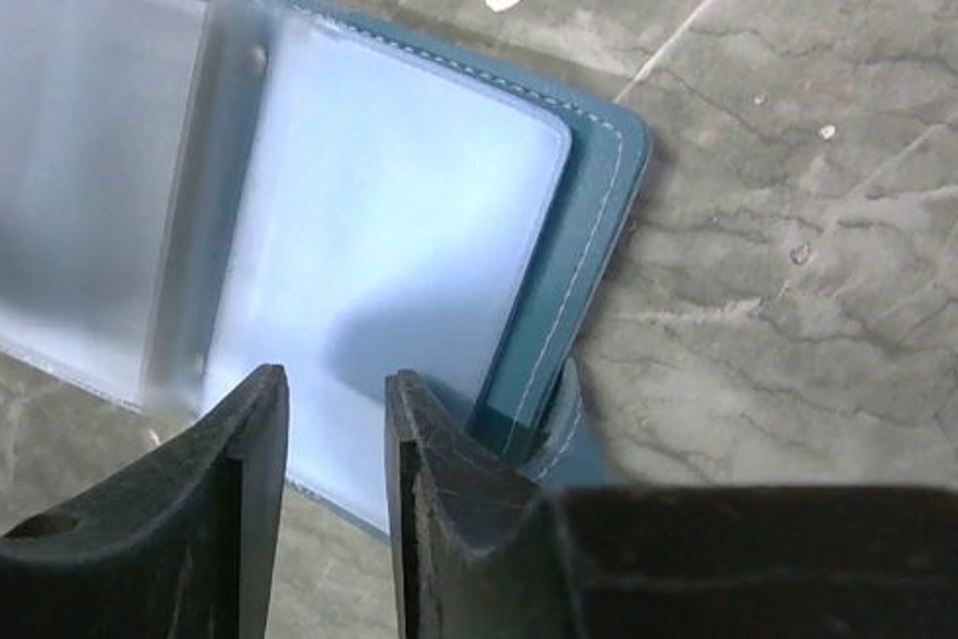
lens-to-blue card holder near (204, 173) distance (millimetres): 158
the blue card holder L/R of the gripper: left
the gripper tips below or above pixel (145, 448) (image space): above
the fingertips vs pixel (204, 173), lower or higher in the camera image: lower
